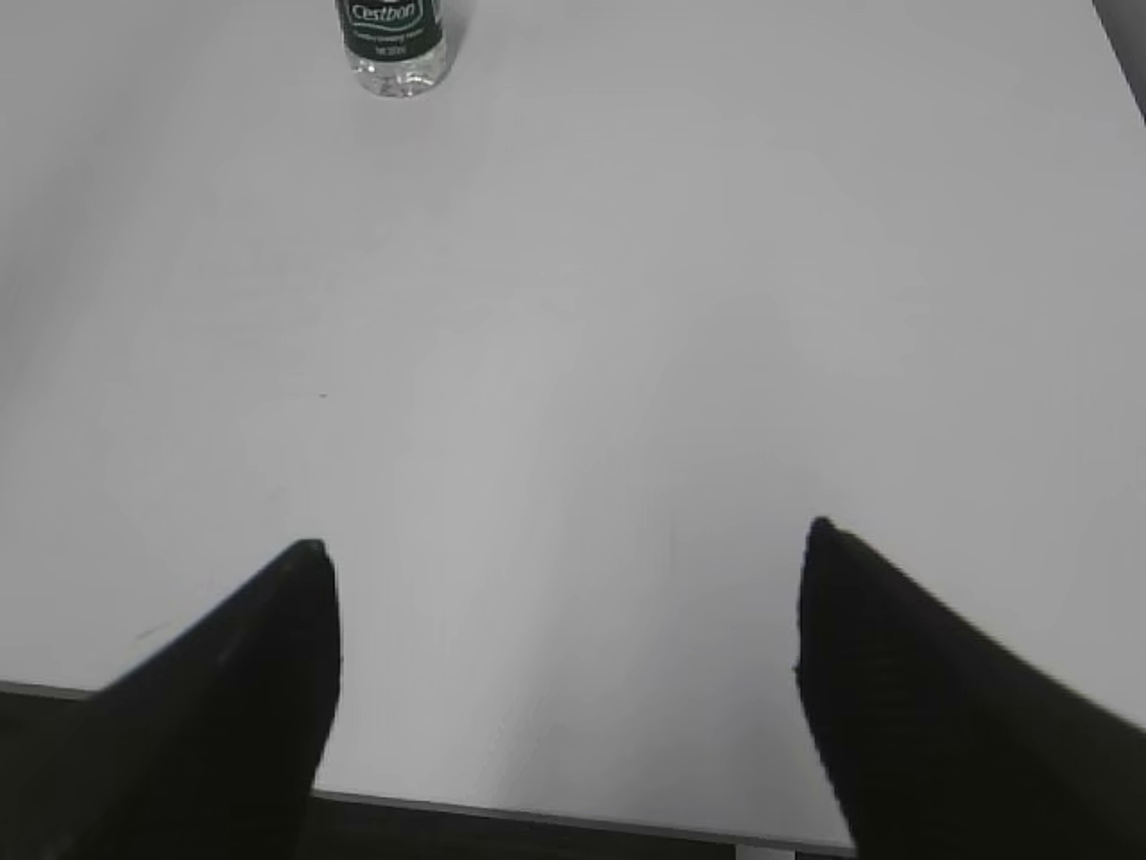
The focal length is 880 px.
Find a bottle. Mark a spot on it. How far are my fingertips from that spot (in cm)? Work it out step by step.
Where the fingertips would meet: at (568, 581), depth ≈ 12.1 cm
Bottle: at (396, 40), depth ≈ 50.8 cm
Ahead = object depth - fingertip depth = 50.8 - 12.1 = 38.7 cm
Right of the fingertips ≈ -10.3 cm
Down from the fingertips ≈ -23.0 cm
Total distance = √(ahead² + right² + down²) = √(38.7² + (-10.3)² + (-23.0)²) = 46.2 cm
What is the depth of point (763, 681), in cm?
33.3
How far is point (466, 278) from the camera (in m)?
0.449
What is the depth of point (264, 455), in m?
0.387
